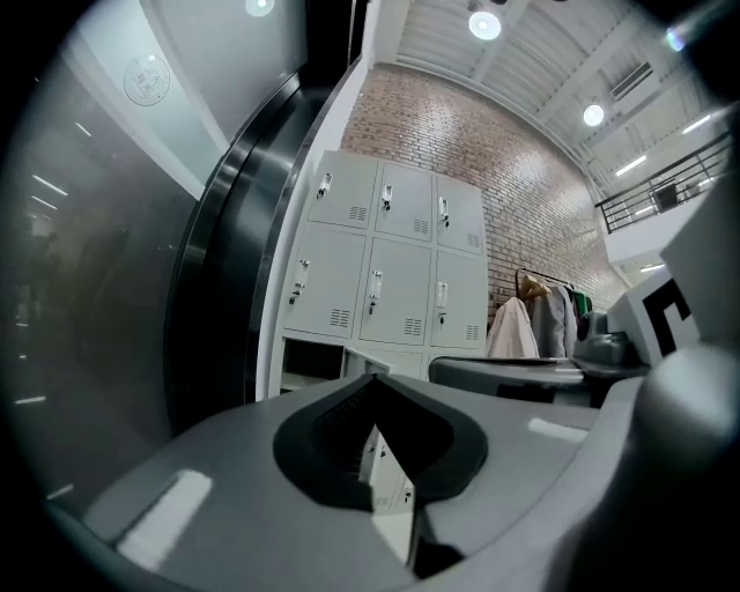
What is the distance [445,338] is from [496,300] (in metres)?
0.876

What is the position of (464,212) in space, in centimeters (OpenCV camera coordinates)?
(48.0, -42.0, 78.5)

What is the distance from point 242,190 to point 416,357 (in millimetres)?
898

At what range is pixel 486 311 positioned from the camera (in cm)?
72.3

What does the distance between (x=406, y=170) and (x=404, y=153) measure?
0.821 metres

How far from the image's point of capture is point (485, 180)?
139.6 cm

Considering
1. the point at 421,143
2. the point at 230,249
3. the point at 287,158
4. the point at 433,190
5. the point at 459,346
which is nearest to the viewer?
the point at 230,249

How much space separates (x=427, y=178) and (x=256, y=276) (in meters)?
0.896

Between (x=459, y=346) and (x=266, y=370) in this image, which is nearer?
(x=266, y=370)

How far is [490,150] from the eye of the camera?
1529mm

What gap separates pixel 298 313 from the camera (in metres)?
0.620

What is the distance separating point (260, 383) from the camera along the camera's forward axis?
523 mm

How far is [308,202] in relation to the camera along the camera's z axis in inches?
26.93

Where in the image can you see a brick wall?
[520, 174]

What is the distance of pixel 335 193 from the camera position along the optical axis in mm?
706

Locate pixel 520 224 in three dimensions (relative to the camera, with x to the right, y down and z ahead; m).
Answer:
(1.535, -0.706, 1.388)

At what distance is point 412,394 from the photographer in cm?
7.8

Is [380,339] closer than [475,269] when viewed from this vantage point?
Yes
